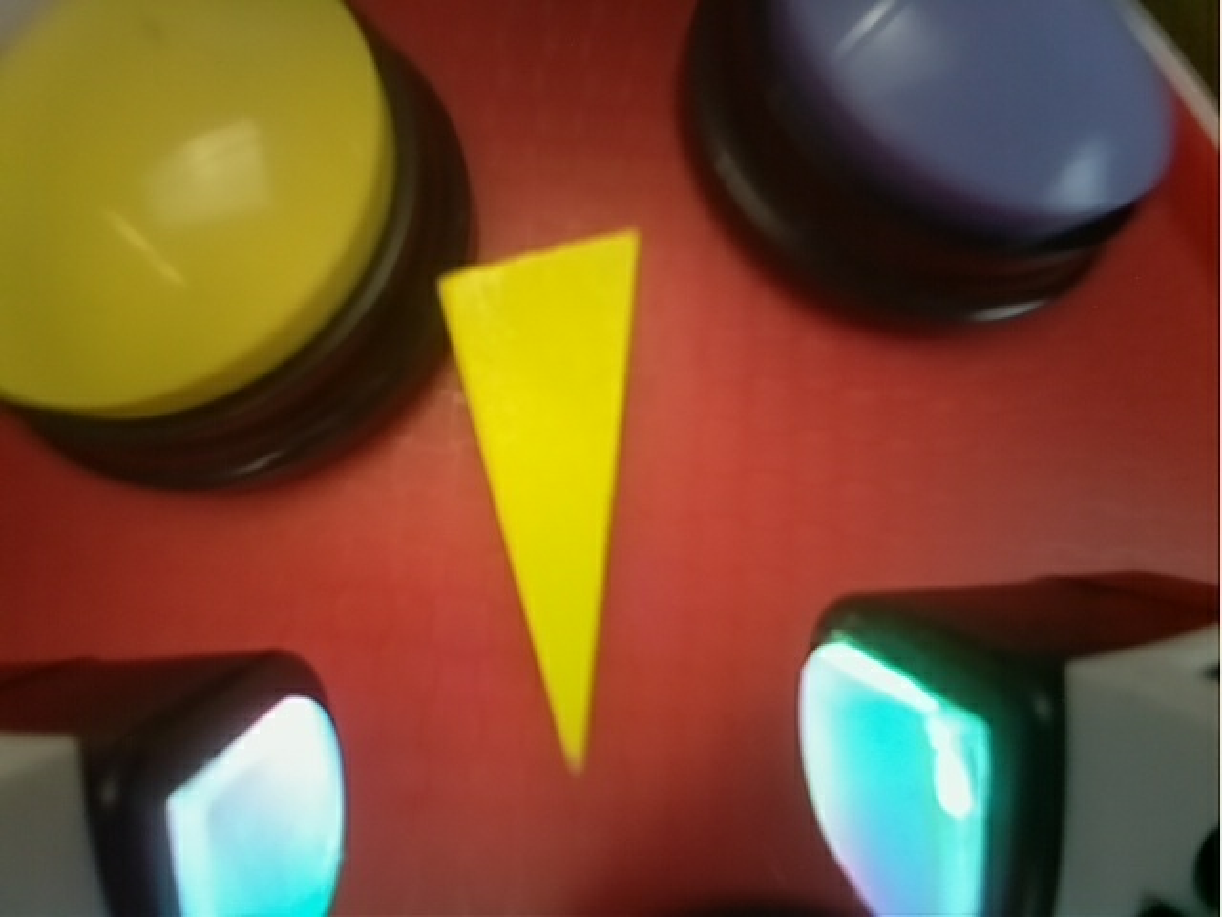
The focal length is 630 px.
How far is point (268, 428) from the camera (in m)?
0.087
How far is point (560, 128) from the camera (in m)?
0.111
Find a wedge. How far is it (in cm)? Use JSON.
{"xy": [550, 461], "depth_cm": 7.9}
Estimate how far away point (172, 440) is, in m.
0.083
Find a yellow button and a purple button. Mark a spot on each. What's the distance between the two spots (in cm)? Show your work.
Yellow button: at (180, 201), depth ≈ 7.3 cm
Purple button: at (976, 115), depth ≈ 8.3 cm
Difference in the image plane ≈ 10.6 cm
Depth difference = 8.3 - 7.3 = 1.0 cm
Distance = sqrt(difference in the image plane^2 + depth difference^2) = sqrt(10.6^2 + 1.0^2) = 10.6 cm
